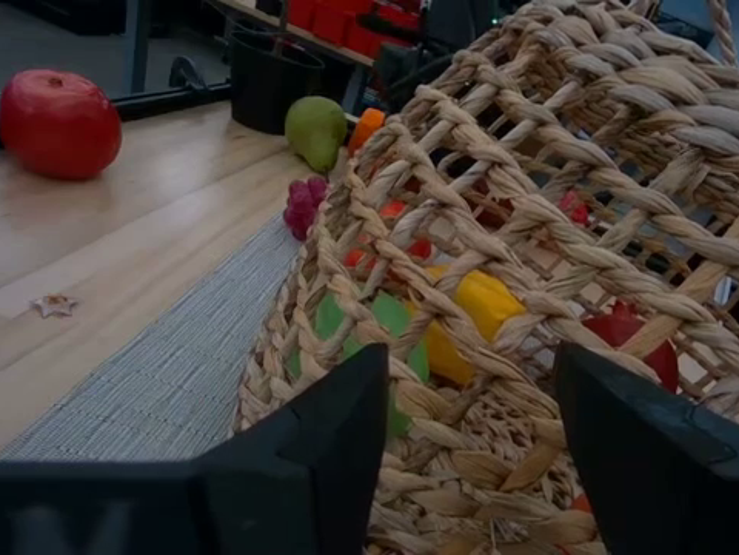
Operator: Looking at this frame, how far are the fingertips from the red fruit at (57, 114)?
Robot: Around 16.4 in, I'd say.
